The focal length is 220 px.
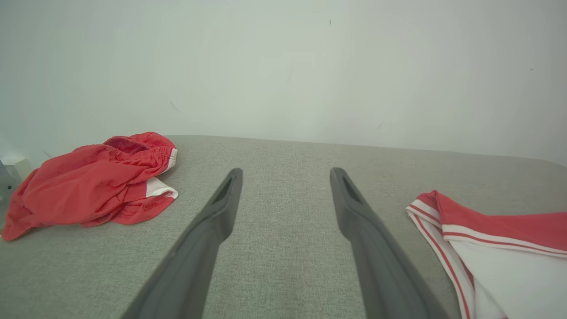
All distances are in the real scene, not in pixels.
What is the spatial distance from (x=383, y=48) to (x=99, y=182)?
0.617 meters

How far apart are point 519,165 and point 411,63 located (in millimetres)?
333

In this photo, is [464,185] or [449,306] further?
[464,185]

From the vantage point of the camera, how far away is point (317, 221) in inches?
9.99

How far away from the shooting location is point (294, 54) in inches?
20.67

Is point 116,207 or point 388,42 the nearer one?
point 116,207

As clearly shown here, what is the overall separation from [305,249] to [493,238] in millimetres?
215

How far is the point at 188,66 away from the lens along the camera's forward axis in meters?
0.541

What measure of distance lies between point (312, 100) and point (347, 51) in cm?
14.3

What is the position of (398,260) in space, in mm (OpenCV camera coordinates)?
(34, 27, 63)

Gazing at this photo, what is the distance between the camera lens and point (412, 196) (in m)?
0.303

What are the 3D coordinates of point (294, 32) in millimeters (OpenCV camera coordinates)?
(27, -324, 503)

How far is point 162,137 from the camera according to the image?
0.384m

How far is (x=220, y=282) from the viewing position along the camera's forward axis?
0.636 feet

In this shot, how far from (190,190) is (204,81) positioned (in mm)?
378

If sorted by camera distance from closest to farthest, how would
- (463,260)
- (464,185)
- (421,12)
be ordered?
(463,260)
(464,185)
(421,12)

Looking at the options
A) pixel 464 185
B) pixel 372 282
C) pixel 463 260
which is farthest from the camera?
pixel 464 185

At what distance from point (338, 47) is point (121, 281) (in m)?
0.588

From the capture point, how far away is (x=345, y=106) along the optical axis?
58.4cm

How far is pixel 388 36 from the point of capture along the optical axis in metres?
0.503

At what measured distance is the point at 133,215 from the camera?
245 millimetres

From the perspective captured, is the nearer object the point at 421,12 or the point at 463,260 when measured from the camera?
the point at 463,260

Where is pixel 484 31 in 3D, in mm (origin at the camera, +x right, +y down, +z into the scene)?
(493, -337, 493)
